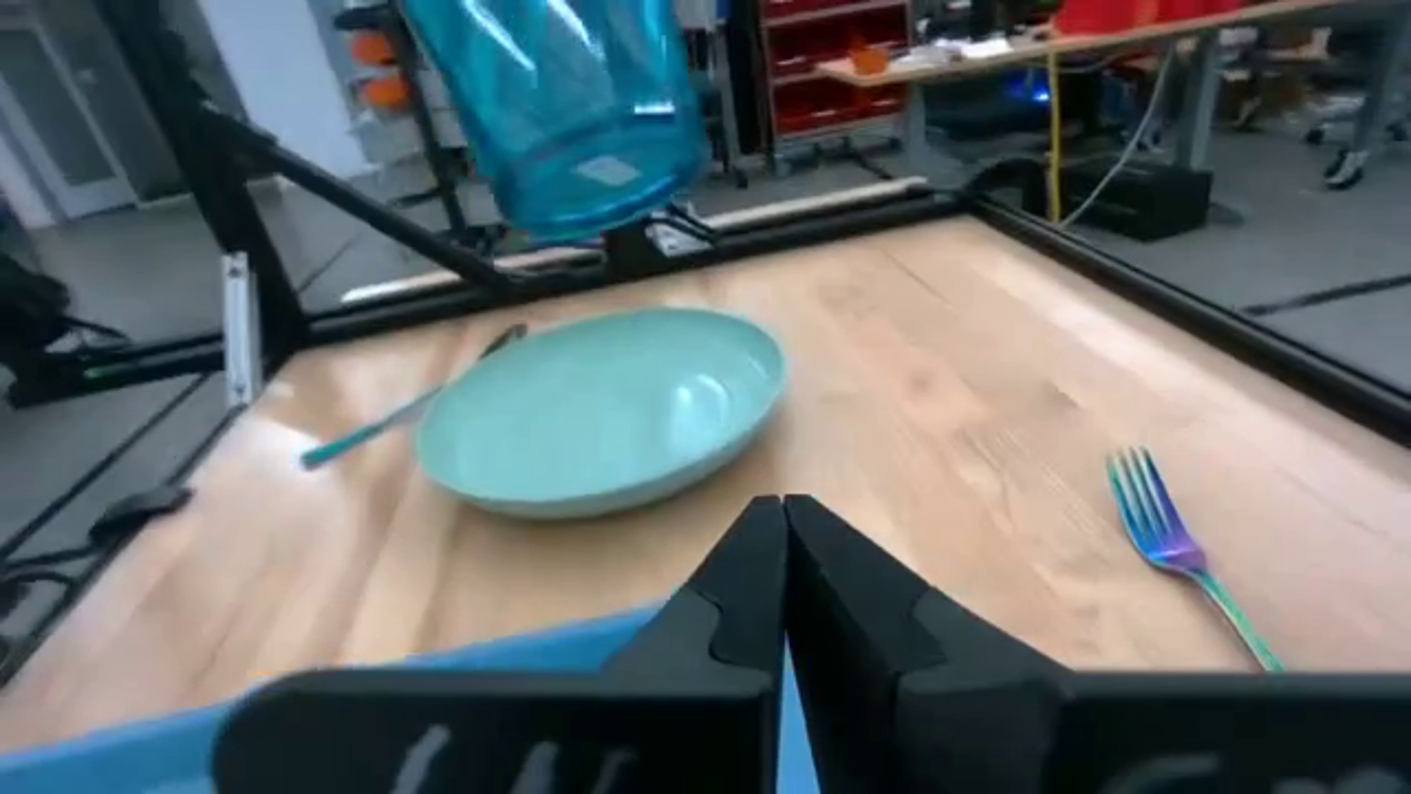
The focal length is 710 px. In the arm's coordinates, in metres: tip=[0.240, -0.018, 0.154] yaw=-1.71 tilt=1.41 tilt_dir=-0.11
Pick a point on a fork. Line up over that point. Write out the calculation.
Fork: pixel (1162, 541)
Spot straight below the gripper: below the picture
Offset right in the picture ≈ 0.165 m
Offset up in the picture ≈ 0.157 m
Picture right, in the arm's axes = (cos(yaw), sin(yaw)) = (cos(-1.71), sin(-1.71)) = (-0.139, -0.990)
Picture up, in the arm's axes = (-sin(yaw), cos(yaw)) = (0.990, -0.139)
Move = offset right × picture right + offset up × picture up = 0.165 × (-0.139, -0.990) + 0.157 × (0.990, -0.139) = (0.132, -0.185) m
Target = tip + move = (0.240, -0.018) + (0.132, -0.185) = (0.372, -0.203) m
Length of the move = √(0.132² + (-0.185)²) = 0.227 m
Lined up to begin with (within 0.02 m)? 0.227 ≥ 0.02, so no
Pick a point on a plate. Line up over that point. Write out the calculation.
Plate: pixel (620, 404)
Spot straight below the gripper: below the picture
Offset right in the picture ≈ -0.106 m
Offset up in the picture ≈ 0.352 m
Picture right, in the arm's axes = (cos(yaw), sin(yaw)) = (cos(-1.71), sin(-1.71)) = (-0.139, -0.990)
Picture up, in the arm's axes = (-sin(yaw), cos(yaw)) = (0.990, -0.139)
Move = offset right × picture right + offset up × picture up = -0.106 × (-0.139, -0.990) + 0.352 × (0.990, -0.139) = (0.363, 0.056) m
Target = tip + move = (0.240, -0.018) + (0.363, 0.056) = (0.603, 0.038) m
Length of the move = √(0.363² + 0.056²) = 0.367 m
Lined up to begin with (within 0.02 m)? 0.367 ≥ 0.02, so no
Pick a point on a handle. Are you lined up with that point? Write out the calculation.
Handle: pixel (1202, 576)
Spot straight below the gripper: below the picture
Offset right in the picture ≈ 0.169 m
Offset up in the picture ≈ 0.134 m
Picture right, in the arm's axes = (cos(yaw), sin(yaw)) = (cos(-1.71), sin(-1.71)) = (-0.139, -0.990)
Picture up, in the arm's axes = (-sin(yaw), cos(yaw)) = (0.990, -0.139)
Move = offset right × picture right + offset up × picture up = 0.169 × (-0.139, -0.990) + 0.134 × (0.990, -0.139) = (0.109, -0.186) m
Target = tip + move = (0.240, -0.018) + (0.109, -0.186) = (0.349, -0.204) m
Length of the move = √(0.109² + (-0.186)²) = 0.216 m
Lined up (within 0.02 m)? 0.216 ≥ 0.02, so no
